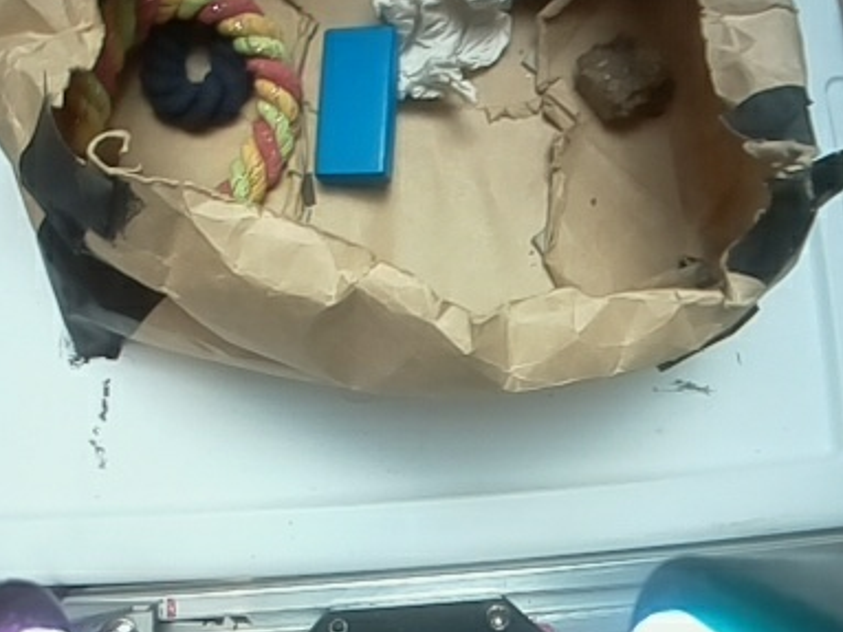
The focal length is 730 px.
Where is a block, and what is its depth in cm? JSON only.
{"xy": [355, 104], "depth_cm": 29.0}
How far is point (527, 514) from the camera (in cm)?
28.8
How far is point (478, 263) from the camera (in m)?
0.30
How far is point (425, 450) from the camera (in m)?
0.29
